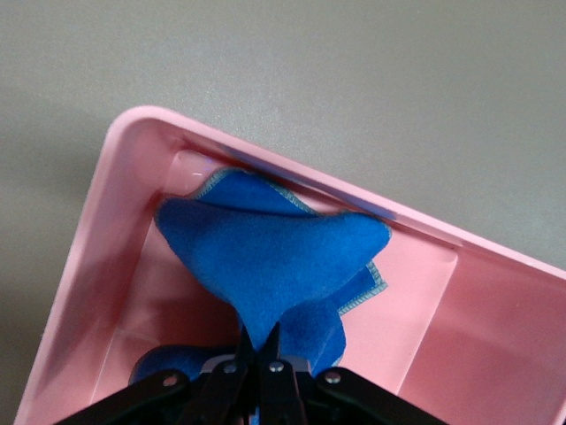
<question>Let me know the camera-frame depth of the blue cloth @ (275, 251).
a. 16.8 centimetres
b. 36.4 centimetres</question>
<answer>a</answer>
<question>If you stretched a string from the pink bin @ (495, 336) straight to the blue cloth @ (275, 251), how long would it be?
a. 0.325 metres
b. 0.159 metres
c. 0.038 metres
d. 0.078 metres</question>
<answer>b</answer>
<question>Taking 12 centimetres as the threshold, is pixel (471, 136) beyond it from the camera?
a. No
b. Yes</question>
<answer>b</answer>
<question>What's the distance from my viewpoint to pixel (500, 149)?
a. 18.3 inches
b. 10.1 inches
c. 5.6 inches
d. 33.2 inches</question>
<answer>b</answer>
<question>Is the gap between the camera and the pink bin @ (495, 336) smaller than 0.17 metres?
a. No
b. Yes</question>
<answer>a</answer>
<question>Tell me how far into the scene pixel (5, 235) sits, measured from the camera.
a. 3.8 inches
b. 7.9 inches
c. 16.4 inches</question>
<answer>b</answer>
